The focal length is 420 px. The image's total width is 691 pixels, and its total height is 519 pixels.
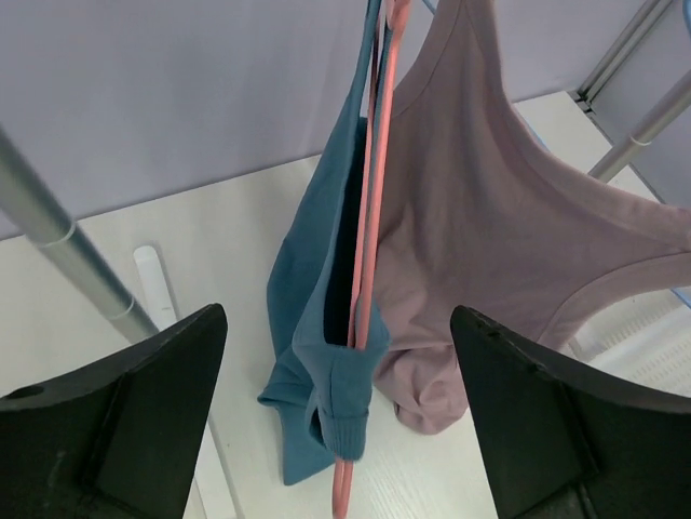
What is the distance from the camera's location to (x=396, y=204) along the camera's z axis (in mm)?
534

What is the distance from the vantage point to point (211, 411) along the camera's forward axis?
1.638 feet

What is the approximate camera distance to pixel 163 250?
584 millimetres

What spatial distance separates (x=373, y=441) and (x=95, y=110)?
0.49m

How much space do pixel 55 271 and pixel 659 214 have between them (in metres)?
0.65

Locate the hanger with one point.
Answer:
(368, 248)

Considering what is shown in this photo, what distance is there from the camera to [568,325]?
36.7 cm

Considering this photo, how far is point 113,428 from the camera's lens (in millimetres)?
78

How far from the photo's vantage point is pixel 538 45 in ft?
2.25

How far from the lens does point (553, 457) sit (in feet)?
0.27

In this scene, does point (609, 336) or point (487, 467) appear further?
point (609, 336)

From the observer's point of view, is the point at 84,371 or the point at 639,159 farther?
the point at 639,159

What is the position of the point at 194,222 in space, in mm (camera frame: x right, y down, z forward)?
(-221, -60, 609)

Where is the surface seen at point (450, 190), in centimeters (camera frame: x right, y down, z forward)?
(10.6, -7.4, 43.0)

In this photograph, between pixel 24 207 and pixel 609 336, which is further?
pixel 609 336

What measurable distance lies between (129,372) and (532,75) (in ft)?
2.79

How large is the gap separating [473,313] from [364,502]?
42.4 cm

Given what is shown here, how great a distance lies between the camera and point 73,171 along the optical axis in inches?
20.38
